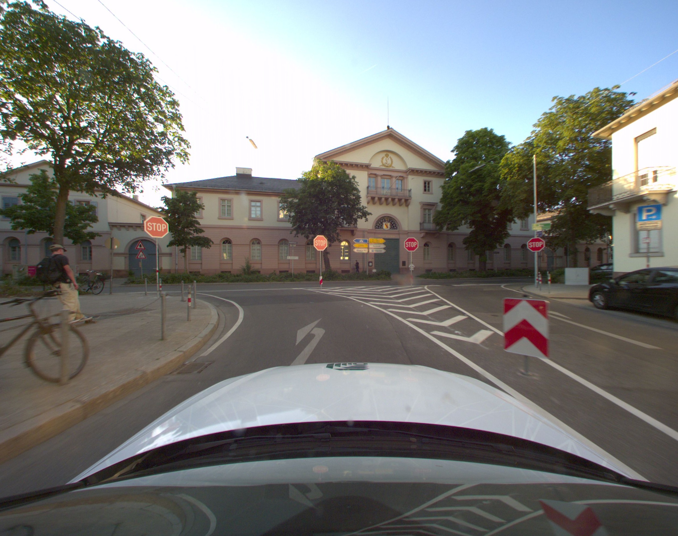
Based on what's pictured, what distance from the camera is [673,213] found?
10.6 m

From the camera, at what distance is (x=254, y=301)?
33.2 feet

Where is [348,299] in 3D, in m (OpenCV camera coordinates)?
(0.19, 1.38, 10.69)

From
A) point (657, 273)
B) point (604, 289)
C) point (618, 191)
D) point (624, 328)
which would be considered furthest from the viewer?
point (618, 191)

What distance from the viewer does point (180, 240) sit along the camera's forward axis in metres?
22.5

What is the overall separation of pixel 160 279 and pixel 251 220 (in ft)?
35.1

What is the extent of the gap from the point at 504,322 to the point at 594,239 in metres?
42.8

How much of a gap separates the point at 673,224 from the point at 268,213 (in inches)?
1135

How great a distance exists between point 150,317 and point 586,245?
54.4 meters

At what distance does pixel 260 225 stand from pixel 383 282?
15897mm

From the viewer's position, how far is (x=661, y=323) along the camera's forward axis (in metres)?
6.70

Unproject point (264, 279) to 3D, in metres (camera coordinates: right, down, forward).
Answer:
(-6.99, 1.09, 22.44)

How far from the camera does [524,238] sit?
3679 centimetres

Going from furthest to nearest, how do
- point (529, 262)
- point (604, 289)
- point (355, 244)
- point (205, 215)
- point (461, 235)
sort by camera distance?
point (529, 262)
point (461, 235)
point (205, 215)
point (355, 244)
point (604, 289)

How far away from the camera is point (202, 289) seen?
15053 mm

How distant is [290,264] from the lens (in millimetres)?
29185

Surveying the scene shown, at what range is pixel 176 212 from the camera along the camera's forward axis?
20.9 metres

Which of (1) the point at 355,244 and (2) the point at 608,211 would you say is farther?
(1) the point at 355,244

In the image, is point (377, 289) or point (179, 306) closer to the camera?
point (179, 306)

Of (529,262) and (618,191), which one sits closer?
(618,191)

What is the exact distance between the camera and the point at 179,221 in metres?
21.6

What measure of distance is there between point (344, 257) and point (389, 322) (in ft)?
79.0

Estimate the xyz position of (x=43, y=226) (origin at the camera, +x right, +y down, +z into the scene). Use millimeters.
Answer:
(-23274, -3074, 19651)
